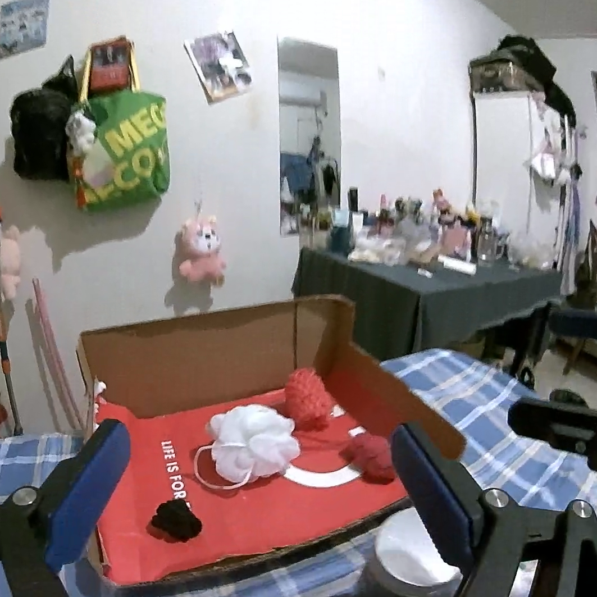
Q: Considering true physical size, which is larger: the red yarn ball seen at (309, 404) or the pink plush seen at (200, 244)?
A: pink plush
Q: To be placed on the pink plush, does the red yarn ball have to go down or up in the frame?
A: up
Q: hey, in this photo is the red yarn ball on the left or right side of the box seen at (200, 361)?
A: right
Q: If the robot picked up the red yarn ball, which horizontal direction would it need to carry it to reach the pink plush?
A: left
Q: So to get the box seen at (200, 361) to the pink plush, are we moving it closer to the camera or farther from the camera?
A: farther
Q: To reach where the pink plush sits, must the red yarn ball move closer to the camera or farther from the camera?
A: farther
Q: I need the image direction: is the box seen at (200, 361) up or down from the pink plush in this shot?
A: down
